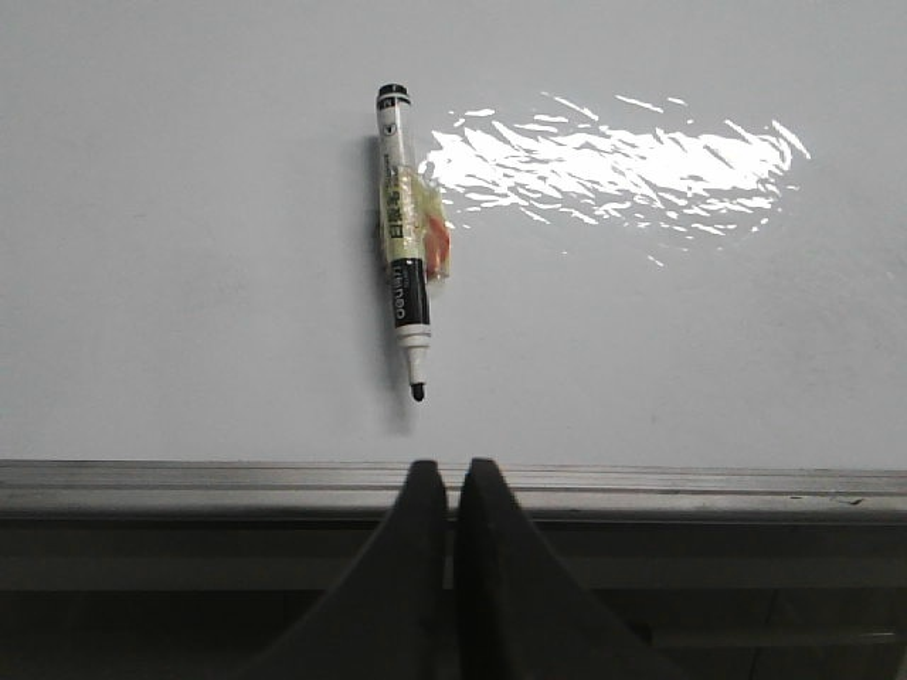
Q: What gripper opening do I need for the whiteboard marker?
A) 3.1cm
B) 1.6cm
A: B
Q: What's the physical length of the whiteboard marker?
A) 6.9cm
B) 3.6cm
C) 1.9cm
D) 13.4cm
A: D
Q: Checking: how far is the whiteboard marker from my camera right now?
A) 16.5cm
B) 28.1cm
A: B
